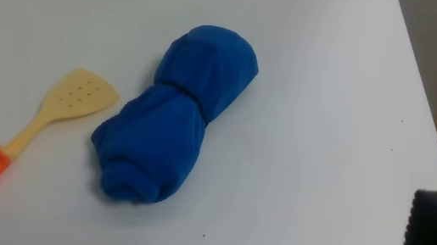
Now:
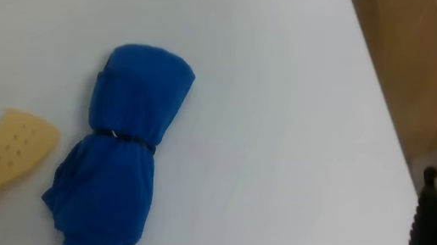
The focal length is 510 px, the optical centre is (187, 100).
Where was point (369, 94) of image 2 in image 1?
[424, 131]
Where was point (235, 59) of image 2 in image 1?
[296, 74]
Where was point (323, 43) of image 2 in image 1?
[383, 79]
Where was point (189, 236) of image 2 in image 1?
[224, 213]
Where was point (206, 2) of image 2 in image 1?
[277, 25]
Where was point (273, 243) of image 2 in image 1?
[309, 241]
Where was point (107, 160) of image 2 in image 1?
[166, 104]
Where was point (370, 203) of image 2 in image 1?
hidden
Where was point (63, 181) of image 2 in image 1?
[118, 118]
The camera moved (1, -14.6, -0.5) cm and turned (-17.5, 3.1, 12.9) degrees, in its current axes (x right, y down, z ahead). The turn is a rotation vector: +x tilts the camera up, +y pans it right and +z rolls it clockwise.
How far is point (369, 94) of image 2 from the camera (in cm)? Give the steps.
In image 1: (424, 131)
Lens distortion: small
With the camera's turn undone = (424, 131) rotated by (17.5, -3.1, -12.9) degrees = (384, -78)
Shift in y = -78 − 94 = -172 px
Pixels from centre = -78 − 100 = -178 px
Depth = (focal length × move down − pixels from centre × move ahead) ÷ shift = (510 × (-14.6) − (-178) × (-0.5)) ÷ (-172) = (-7446 − 89) ÷ (-172) = -7535 ÷ (-172) = 43.8 cm
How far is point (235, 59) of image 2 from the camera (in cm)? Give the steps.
In image 1: (296, 74)
Lens distortion: small
With the camera's turn undone = (296, 74) rotated by (17.5, -3.1, -12.9) degrees = (247, -110)
Shift in y = -110 − 59 = -169 px
Pixels from centre = -110 − 100 = -210 px
Depth = (focal length × move down − pixels from centre × move ahead) ÷ shift = (510 × (-14.6) − (-210) × (-0.5)) ÷ (-169) = (-7446 − 105) ÷ (-169) = -7551 ÷ (-169) = 44.7 cm
